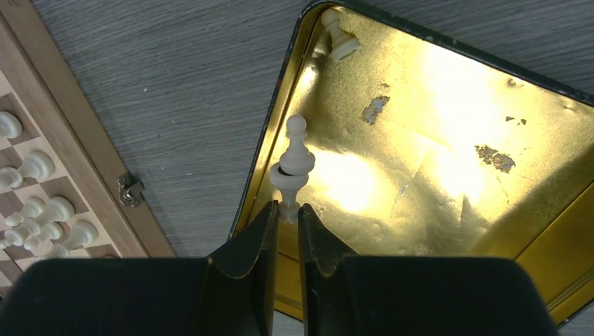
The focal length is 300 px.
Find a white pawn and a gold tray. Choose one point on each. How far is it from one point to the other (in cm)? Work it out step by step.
White pawn: pixel (345, 43), depth ≈ 15.2 cm
Gold tray: pixel (457, 178), depth ≈ 17.8 cm
Difference in the image plane ≈ 9.8 cm
Depth difference = 17.8 - 15.2 = 2.6 cm
Straight-line distance = √(difference in the image plane² + depth difference²) = √(9.8² + 2.6²) = 10.1 cm
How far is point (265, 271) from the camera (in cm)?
8.0
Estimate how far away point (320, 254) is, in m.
0.081
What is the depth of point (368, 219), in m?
0.202
